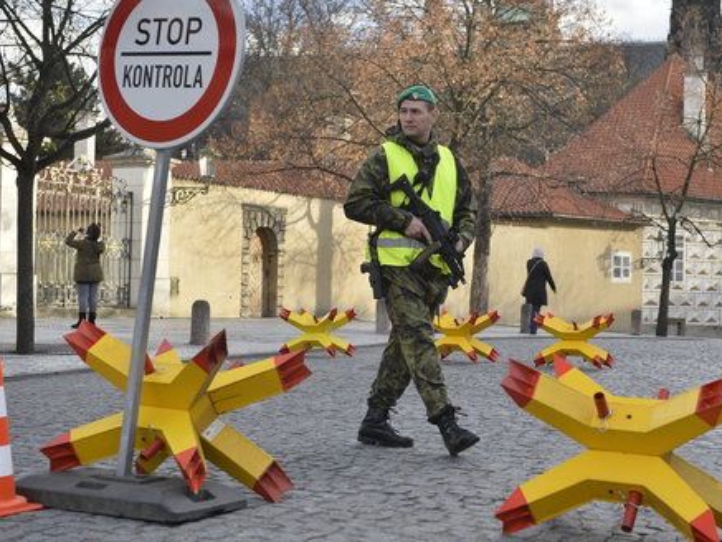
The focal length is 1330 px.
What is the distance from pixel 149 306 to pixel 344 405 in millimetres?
4808

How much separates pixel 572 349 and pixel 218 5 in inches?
439

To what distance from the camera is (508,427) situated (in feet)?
28.6

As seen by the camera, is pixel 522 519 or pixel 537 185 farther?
pixel 537 185

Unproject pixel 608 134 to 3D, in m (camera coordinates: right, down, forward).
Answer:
(8.67, -4.77, 46.30)

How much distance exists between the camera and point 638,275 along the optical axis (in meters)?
45.2

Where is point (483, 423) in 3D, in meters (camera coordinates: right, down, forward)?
(0.82, 1.03, 8.95)

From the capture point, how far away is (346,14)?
31982 mm

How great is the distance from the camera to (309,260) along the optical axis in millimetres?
35470

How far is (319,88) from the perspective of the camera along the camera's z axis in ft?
101

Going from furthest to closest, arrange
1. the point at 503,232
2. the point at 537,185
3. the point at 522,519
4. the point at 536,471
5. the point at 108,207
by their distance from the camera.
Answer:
the point at 503,232
the point at 537,185
the point at 108,207
the point at 536,471
the point at 522,519

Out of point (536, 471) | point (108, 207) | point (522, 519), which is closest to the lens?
point (522, 519)

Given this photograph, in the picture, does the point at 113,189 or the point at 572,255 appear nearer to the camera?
the point at 113,189

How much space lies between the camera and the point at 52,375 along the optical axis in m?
12.6

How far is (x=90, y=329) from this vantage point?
597 centimetres

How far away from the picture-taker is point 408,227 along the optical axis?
22.6 ft

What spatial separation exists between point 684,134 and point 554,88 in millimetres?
14941

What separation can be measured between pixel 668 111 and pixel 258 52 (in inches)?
710

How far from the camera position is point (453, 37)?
94.7 feet

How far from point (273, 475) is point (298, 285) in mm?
29532

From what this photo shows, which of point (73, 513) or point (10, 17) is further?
point (10, 17)

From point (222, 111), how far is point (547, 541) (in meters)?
2.02

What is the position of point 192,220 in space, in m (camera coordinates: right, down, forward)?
(-3.88, -1.16, 30.82)
